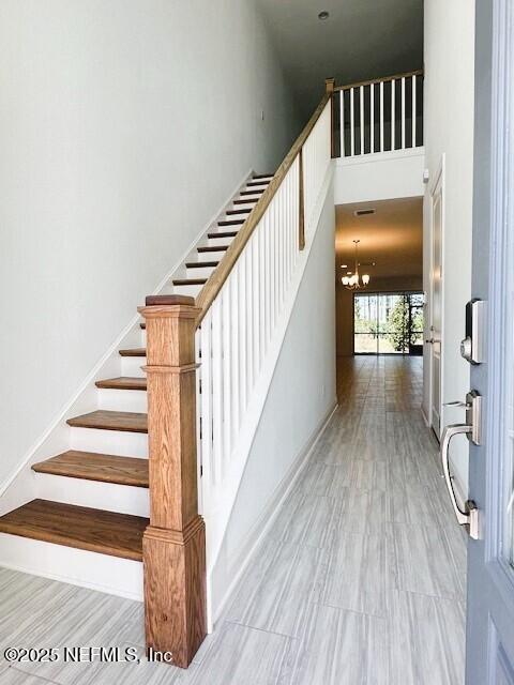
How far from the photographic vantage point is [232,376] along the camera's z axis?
1829 mm

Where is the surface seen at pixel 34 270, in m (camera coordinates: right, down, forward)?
(-1.15, -0.37, 2.07)

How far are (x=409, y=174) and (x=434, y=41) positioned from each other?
1233mm

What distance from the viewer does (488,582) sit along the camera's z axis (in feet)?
2.24

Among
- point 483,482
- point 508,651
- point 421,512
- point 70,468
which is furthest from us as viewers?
point 421,512

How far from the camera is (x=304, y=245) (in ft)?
10.3

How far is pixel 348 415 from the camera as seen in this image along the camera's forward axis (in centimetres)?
466

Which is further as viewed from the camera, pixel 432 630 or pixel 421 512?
pixel 421 512

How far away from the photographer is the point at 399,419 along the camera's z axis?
4.50 m

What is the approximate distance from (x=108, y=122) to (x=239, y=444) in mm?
2237

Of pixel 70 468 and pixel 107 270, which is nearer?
pixel 70 468

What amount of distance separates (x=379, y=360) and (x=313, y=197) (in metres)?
9.81

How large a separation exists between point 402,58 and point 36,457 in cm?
777

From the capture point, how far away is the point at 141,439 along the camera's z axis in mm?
2086

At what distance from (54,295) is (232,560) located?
1.64 metres

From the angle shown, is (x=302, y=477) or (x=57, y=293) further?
(x=302, y=477)

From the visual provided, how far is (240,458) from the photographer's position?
6.04ft

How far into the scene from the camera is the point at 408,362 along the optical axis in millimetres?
11695

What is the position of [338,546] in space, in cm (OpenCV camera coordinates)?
(41, 103, 201)

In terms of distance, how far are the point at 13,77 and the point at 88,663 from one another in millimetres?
2515

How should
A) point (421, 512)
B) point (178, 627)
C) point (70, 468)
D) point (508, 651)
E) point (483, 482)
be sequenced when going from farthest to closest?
point (421, 512)
point (70, 468)
point (178, 627)
point (483, 482)
point (508, 651)

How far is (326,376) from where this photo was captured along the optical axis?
4.25 m

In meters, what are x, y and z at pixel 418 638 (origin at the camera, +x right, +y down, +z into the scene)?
(0.57, 1.05, 1.42)
